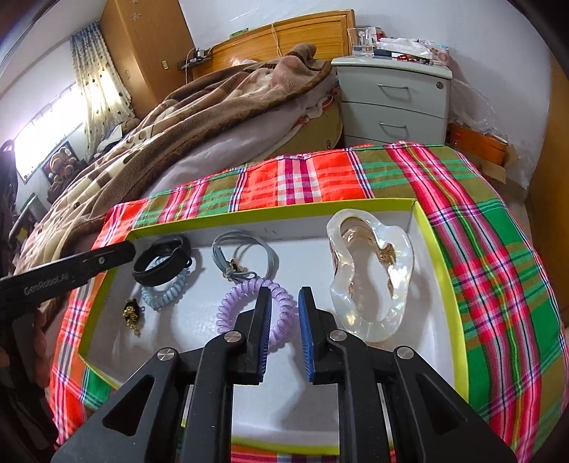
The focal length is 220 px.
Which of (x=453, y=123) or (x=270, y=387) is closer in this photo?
(x=270, y=387)

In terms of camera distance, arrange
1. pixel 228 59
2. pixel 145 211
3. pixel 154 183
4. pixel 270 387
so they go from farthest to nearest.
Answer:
pixel 228 59 > pixel 154 183 > pixel 145 211 > pixel 270 387

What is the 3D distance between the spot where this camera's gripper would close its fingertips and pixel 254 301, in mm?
29

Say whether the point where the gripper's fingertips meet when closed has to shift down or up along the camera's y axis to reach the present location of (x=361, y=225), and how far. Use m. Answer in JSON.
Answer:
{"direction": "up", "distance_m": 0.045}

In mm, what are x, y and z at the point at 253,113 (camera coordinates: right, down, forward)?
(-73, -305, 466)

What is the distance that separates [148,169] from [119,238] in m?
0.25

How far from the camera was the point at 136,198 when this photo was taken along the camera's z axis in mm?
390

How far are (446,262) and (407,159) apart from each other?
141 mm

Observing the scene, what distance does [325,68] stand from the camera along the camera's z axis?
0.59 m

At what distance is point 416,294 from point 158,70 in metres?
2.09

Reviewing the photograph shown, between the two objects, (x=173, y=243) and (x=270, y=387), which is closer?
(x=270, y=387)

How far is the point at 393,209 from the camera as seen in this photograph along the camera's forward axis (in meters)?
0.15

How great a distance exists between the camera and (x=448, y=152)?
21.3 centimetres

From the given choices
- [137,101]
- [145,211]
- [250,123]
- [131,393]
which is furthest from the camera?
[137,101]

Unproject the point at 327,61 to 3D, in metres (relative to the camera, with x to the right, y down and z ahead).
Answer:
(0.169, -0.674, 0.618)

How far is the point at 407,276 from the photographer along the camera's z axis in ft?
0.32

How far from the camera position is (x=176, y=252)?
0.17 m

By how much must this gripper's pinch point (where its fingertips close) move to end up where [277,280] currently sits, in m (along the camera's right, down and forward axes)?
(-0.005, -0.007, 0.028)

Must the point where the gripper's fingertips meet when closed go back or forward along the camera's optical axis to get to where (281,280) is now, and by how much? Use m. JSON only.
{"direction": "forward", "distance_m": 0.027}

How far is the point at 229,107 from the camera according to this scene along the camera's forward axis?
1.613ft

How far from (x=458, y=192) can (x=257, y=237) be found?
0.21 metres

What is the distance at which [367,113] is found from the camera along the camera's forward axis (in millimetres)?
625

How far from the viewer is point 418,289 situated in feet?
0.41

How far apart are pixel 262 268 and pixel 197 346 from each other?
0.08 m

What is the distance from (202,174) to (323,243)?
0.38 m

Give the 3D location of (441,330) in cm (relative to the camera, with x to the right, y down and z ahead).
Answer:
(9.3, 5.4, 9.6)

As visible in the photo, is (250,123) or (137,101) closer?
(250,123)
